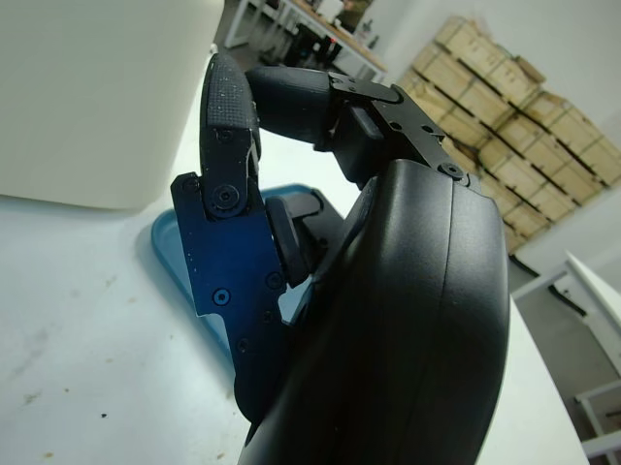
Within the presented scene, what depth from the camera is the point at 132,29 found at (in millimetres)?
138

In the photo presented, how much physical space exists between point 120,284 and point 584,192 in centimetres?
335.9

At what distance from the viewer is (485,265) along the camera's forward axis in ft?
0.20

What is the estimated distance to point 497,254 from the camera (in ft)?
0.21

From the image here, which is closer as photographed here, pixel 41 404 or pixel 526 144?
pixel 41 404

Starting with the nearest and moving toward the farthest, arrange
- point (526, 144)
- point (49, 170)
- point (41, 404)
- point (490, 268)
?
point (490, 268), point (41, 404), point (49, 170), point (526, 144)

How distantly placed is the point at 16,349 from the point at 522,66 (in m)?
3.14

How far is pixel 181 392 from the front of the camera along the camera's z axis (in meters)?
0.17

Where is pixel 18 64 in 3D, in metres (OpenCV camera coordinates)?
(-0.134, -0.078, 0.133)

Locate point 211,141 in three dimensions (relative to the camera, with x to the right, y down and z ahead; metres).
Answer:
(-0.023, -0.022, 0.072)

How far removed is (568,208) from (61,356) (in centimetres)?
342.9

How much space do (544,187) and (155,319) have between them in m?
3.23

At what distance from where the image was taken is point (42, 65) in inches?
5.38

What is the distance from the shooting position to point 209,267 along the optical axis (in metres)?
0.07

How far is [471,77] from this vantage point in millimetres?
2436

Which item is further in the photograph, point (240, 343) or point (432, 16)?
point (432, 16)

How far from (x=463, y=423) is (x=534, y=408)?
1.504 ft

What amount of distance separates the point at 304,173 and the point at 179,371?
322 mm

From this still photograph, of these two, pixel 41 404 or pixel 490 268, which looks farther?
pixel 41 404

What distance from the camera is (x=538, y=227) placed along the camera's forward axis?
270.3 cm

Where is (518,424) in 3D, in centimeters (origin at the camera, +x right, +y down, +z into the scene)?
(24.9, 22.6, 32.9)

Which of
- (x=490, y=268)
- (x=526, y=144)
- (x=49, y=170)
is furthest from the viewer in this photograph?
(x=526, y=144)

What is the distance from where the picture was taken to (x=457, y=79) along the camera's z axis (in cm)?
247.0
